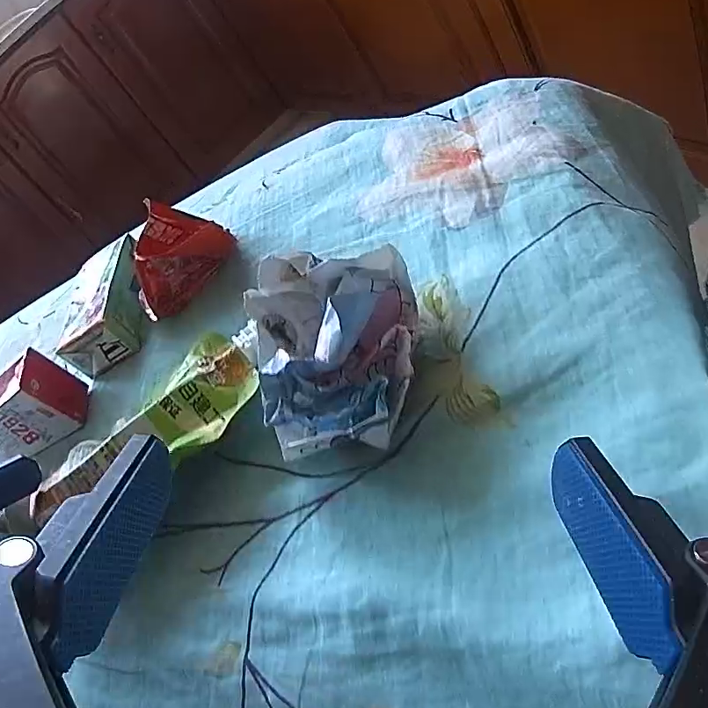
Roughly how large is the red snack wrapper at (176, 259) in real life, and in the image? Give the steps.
Physical size: about 6.2 cm
Edges: (154, 319), (193, 215)
Size in the image = sqrt((193 - 154)^2 + (319 - 215)^2) = 111 px
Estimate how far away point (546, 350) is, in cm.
16.1
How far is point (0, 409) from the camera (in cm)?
25.9
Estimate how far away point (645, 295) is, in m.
0.156
